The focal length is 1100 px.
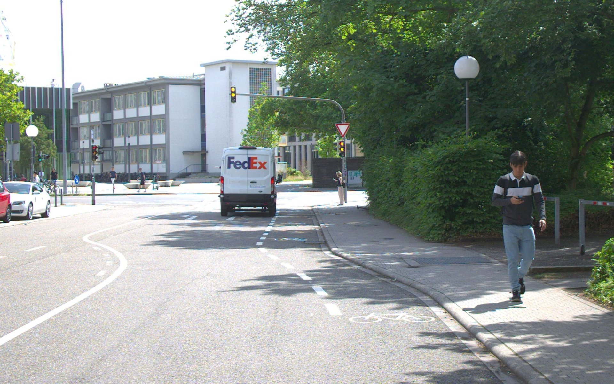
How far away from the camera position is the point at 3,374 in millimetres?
8353

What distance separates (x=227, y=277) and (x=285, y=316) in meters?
4.58

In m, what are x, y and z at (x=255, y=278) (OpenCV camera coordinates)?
(-0.72, 1.32, 16.14)

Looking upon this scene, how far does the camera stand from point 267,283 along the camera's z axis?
1535 cm

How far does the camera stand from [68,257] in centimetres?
2031

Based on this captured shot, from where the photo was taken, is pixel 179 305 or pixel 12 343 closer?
pixel 12 343

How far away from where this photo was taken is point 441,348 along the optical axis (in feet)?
31.8

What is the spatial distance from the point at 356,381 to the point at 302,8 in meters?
33.5

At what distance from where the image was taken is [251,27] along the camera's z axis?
4389 cm

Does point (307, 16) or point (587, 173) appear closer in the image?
point (587, 173)

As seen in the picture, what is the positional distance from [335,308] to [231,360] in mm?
3646

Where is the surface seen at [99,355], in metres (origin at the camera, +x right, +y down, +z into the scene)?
(-1.73, 1.40, 9.23)

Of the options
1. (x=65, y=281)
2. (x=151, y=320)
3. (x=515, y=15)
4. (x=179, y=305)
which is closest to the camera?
(x=151, y=320)

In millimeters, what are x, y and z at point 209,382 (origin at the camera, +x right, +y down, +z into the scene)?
(-699, 1423, 8060)

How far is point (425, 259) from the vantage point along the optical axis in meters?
18.9

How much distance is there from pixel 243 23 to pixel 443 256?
27109 millimetres

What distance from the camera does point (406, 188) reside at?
31525 mm

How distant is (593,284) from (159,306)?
558 cm

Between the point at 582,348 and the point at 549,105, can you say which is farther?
the point at 549,105

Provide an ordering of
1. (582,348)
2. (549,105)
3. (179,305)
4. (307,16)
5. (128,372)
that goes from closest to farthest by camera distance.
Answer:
(128,372)
(582,348)
(179,305)
(549,105)
(307,16)

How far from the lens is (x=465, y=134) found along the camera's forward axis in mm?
27557

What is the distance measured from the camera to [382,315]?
12.0m

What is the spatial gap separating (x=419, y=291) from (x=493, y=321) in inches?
137
